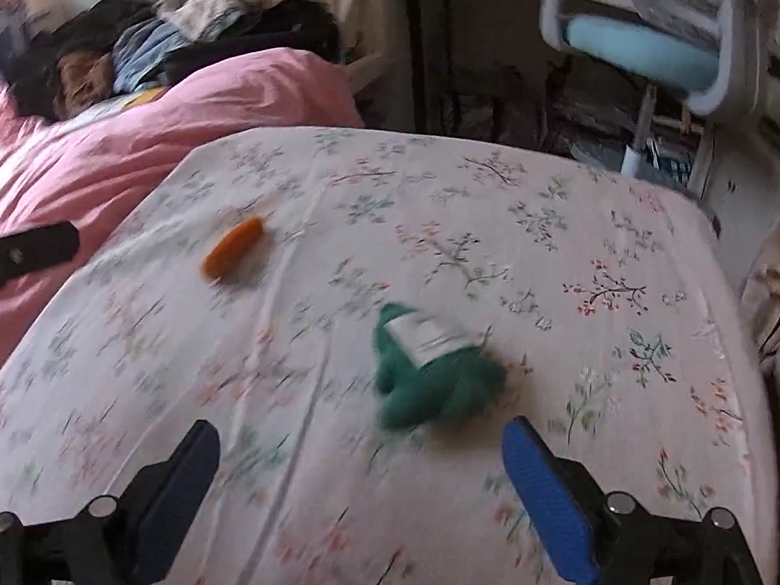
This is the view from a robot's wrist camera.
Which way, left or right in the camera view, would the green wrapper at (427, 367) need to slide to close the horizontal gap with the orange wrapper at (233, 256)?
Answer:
left
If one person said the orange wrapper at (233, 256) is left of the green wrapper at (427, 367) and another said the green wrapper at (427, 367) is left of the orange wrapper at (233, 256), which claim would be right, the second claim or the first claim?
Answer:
the first claim
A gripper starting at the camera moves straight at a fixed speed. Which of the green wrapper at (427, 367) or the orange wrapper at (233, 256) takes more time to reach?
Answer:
the orange wrapper
